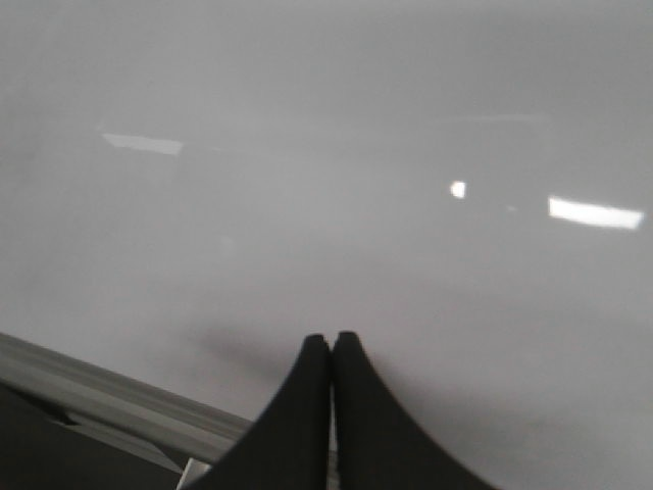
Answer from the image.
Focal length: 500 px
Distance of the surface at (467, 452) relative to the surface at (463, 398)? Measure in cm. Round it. 2 centimetres
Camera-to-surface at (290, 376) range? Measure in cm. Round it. 9 centimetres
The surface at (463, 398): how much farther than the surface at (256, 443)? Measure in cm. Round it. 11 centimetres
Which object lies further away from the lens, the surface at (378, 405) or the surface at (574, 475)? the surface at (574, 475)
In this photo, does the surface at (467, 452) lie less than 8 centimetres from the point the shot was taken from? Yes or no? no
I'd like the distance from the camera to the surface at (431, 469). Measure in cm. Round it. 6 centimetres
